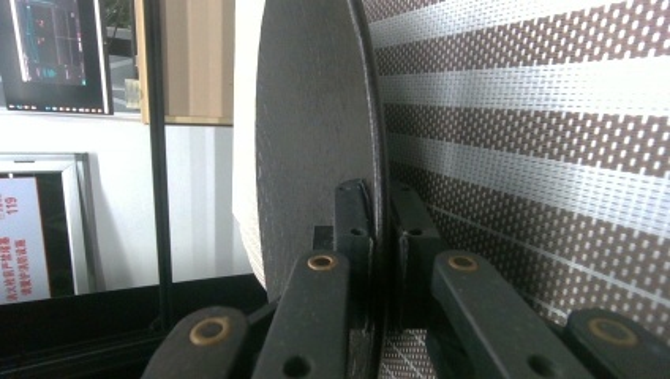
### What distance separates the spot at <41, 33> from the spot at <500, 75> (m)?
~1.797 m

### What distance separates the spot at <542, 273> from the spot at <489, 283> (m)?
~0.034 m

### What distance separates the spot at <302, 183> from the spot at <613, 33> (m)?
~0.134 m

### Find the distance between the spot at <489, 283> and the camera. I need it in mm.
~63 mm

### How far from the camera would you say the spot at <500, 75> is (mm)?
~95 mm

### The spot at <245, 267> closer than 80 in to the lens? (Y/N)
Y

